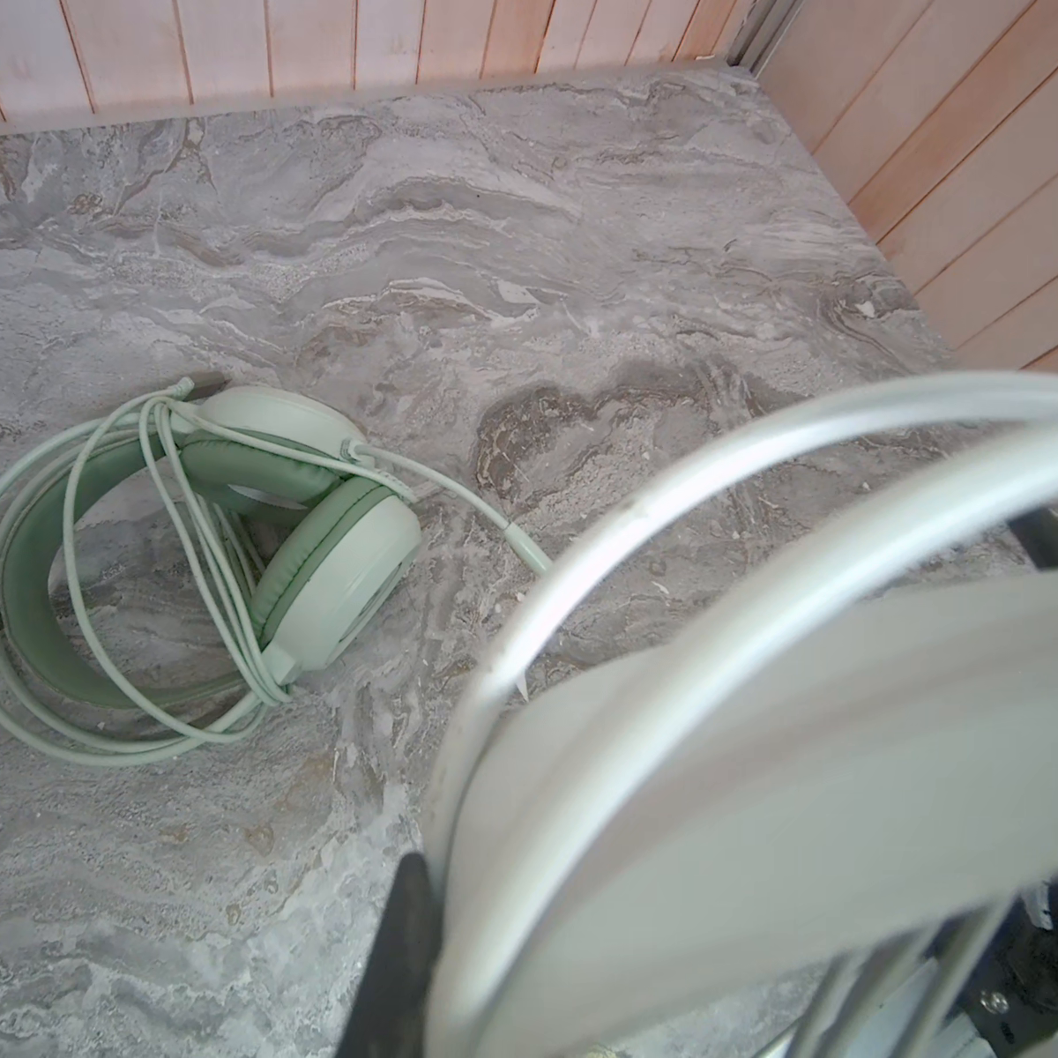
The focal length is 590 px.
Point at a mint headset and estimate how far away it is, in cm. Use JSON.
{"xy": [268, 457], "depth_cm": 28.5}
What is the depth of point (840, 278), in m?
0.577
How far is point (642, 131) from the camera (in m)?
0.591
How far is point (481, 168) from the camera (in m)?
0.524
